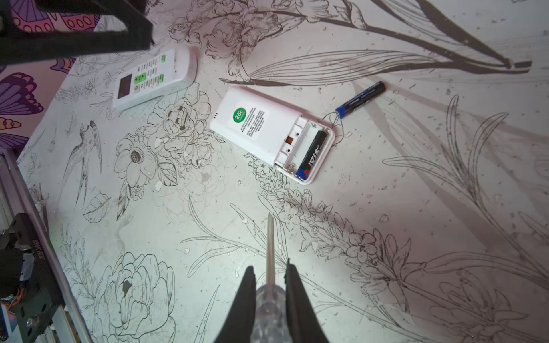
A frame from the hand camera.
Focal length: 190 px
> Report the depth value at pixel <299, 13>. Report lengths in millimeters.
It's 224 mm away.
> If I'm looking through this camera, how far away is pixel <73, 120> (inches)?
Looks like 14.1 in.
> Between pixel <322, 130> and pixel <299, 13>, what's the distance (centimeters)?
14.6 cm or so.
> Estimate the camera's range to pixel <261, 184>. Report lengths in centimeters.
Approximately 19.5 cm.
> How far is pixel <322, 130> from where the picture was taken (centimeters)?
Somewhere near 17.3 cm.
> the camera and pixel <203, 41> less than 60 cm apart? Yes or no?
Yes.
